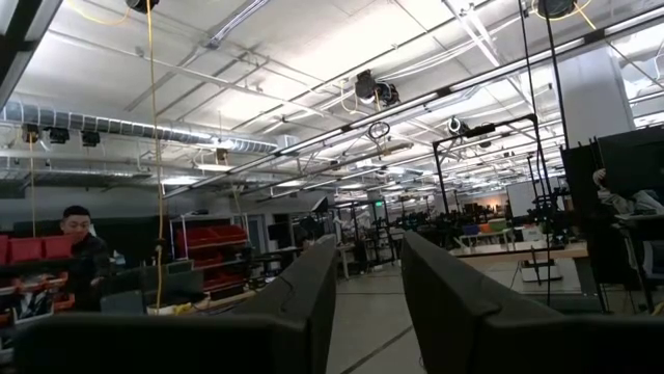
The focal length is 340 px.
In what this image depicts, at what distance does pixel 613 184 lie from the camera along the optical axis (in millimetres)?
2183

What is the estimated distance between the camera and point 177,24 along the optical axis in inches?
117.95

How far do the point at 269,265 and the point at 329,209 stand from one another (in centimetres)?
143.6

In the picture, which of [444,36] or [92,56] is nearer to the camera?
[92,56]

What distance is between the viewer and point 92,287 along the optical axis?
7.471 feet

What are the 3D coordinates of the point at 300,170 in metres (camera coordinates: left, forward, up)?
(0.565, 5.906, 0.333)

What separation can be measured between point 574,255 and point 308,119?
403.1cm

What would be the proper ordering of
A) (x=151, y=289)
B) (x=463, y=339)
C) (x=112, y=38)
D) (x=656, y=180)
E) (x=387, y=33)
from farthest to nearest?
(x=387, y=33)
(x=112, y=38)
(x=151, y=289)
(x=656, y=180)
(x=463, y=339)

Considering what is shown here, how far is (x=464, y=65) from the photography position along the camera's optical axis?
13.807 ft

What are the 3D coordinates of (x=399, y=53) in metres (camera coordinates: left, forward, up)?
(-0.784, 3.856, 1.578)

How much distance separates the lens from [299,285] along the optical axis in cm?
7.0

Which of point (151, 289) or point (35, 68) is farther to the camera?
point (35, 68)

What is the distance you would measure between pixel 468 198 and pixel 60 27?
5300 millimetres

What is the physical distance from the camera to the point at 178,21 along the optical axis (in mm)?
2961

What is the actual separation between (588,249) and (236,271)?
4125 millimetres

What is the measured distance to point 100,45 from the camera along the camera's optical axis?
3.082 metres

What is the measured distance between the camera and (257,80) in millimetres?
4029
